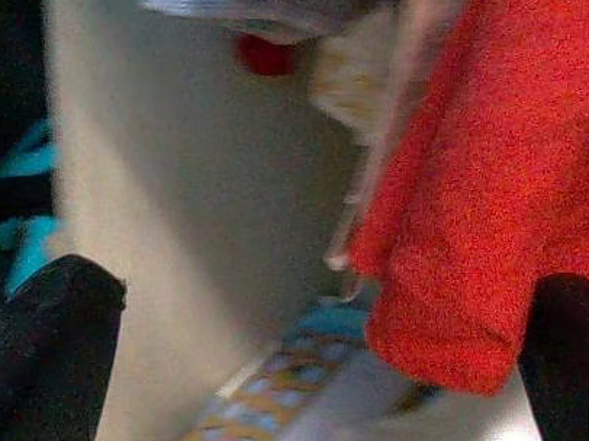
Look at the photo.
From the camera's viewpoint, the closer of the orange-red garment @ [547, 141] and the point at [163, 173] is the orange-red garment @ [547, 141].
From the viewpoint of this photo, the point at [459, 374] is 8.5 centimeters away.
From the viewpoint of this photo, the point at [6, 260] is 45.4 centimeters away.
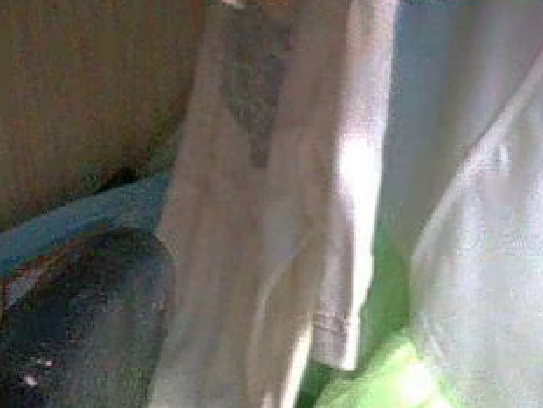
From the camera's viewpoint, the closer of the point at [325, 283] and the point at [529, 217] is the point at [325, 283].
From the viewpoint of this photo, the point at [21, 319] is 7.5 centimeters away.
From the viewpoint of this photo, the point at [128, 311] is 8.3 centimeters away.
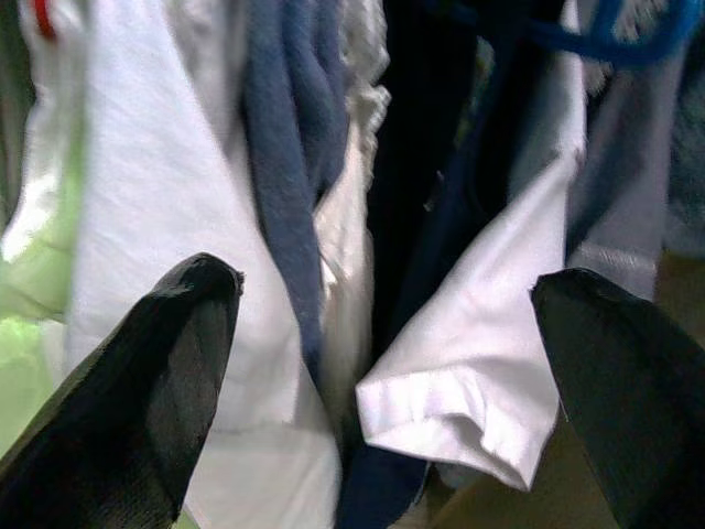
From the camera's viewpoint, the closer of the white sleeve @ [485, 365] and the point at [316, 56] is the point at [316, 56].
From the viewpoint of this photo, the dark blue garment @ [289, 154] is 20.4 centimeters away.
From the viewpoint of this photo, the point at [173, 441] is 6.9 centimeters away.
